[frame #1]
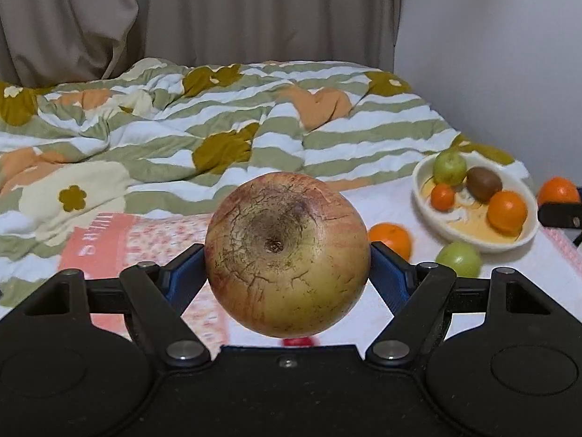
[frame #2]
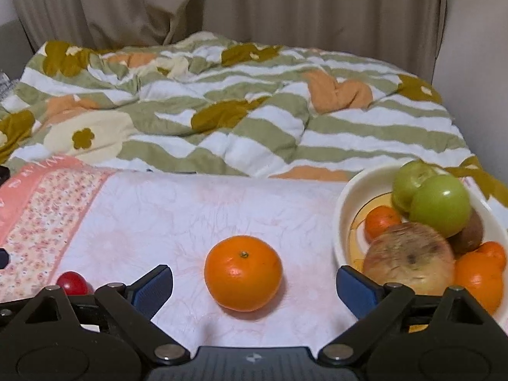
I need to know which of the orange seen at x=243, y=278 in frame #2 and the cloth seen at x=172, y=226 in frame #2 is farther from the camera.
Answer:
the cloth
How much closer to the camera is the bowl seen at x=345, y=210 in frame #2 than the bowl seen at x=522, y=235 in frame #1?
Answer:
148 mm
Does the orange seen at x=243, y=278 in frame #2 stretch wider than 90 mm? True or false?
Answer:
false
